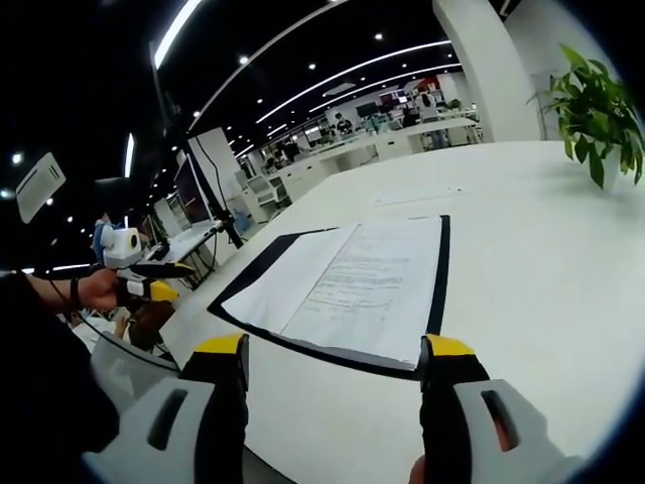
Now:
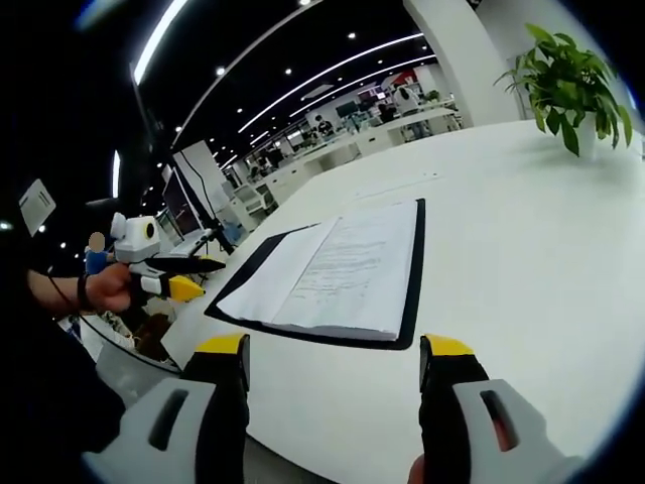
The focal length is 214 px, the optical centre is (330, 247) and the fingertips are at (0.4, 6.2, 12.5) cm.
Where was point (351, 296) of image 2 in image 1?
[369, 318]
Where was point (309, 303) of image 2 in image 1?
[323, 318]
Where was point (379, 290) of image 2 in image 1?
[400, 314]
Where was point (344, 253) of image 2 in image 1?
[362, 266]
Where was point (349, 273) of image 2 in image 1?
[367, 290]
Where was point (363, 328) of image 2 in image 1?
[382, 356]
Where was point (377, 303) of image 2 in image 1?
[398, 329]
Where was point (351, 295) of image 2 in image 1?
[369, 316]
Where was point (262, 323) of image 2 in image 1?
[270, 332]
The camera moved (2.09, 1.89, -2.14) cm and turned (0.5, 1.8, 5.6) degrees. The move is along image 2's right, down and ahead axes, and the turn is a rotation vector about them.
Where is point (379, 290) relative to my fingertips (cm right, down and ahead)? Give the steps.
Match in image 1: (400, 314)
Lens distortion: too large to triangulate
Depth by eye ≈ 24.2 cm
Right of the camera ≈ 5.8 cm
Down from the camera ≈ 5.1 cm
Offset = (right, down, depth) - fingertips = (5.8, 5.1, 24.2) - (0.4, 6.2, 12.5) = (5.4, -1.1, 11.7) cm
Between the fingers? no
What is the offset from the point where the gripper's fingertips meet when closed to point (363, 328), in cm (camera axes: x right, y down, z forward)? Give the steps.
Match in image 1: (382, 356)
Lens distortion: too large to triangulate
Depth by eye ≈ 20.7 cm
Right of the camera ≈ 3.4 cm
Down from the camera ≈ 8.4 cm
Offset = (right, down, depth) - fingertips = (3.4, 8.4, 20.7) - (0.4, 6.2, 12.5) = (3.0, 2.2, 8.2) cm
Between the fingers? no
